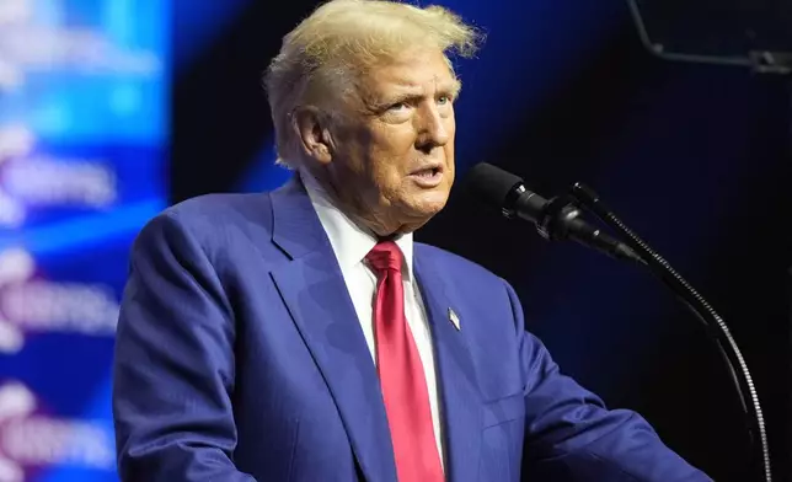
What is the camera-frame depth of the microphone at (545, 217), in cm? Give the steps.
Edge pixels: (469, 180), (640, 258)
True size parallel to the image plane: about 20.6 cm
Apparent size = sqrt((640 - 469)^2 + (258 - 180)^2) = 188 px
Focal length: about 7920 px
Depth = focal length * true size / apparent size = 7920 * 20.6 / 188 = 867.8 cm
